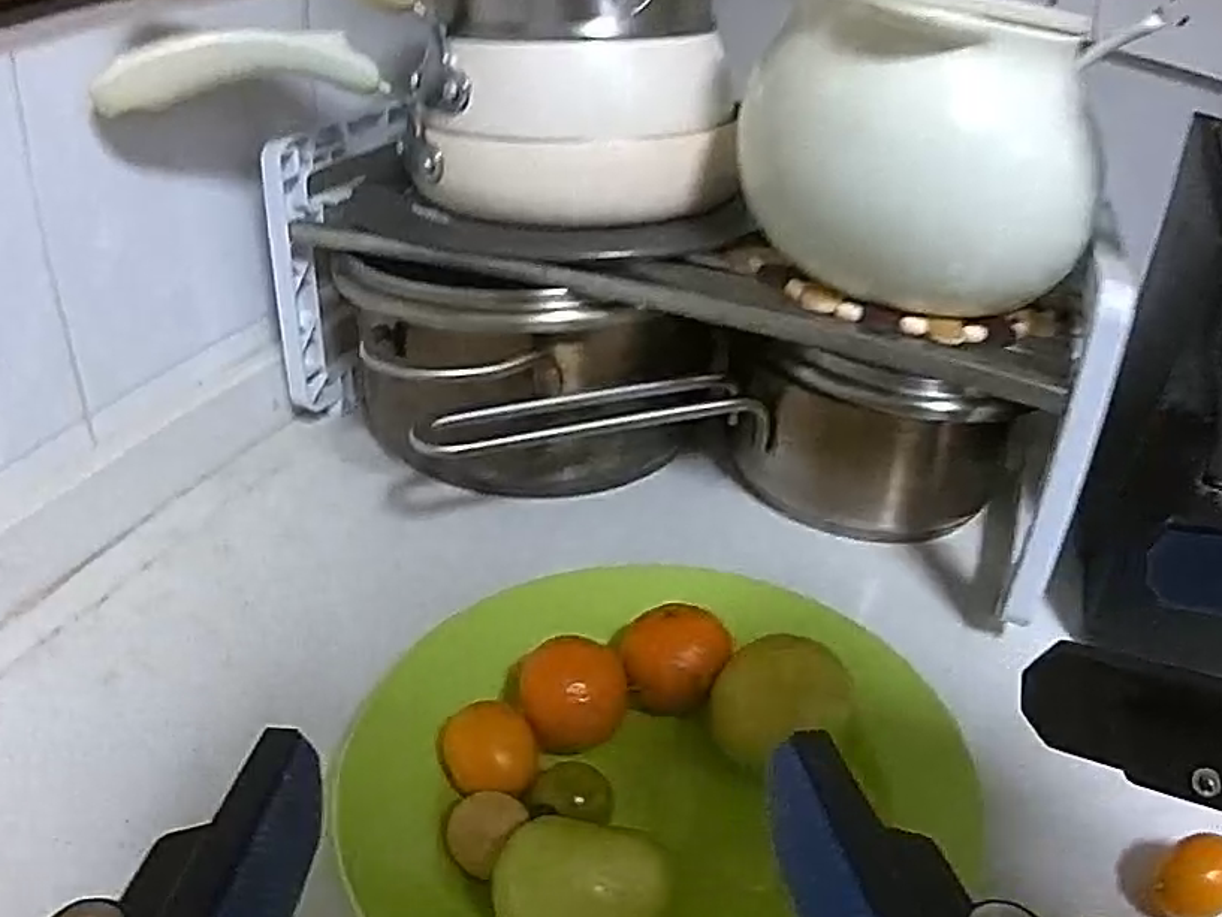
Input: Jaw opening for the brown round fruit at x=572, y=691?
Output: Approximately 4 cm.
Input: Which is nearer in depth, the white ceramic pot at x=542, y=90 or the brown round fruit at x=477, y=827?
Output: The brown round fruit.
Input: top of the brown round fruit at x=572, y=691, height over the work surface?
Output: Approximately 4 cm.
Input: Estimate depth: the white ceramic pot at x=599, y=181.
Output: Approximately 38 cm.
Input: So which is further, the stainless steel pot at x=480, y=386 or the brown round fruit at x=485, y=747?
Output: The stainless steel pot.
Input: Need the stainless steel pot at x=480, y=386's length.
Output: Approximately 16 cm.
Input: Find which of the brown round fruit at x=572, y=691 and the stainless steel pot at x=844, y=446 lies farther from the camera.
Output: The stainless steel pot.
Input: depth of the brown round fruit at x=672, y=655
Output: Approximately 32 cm.
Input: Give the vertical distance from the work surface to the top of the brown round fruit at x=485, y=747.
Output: Approximately 3 cm.
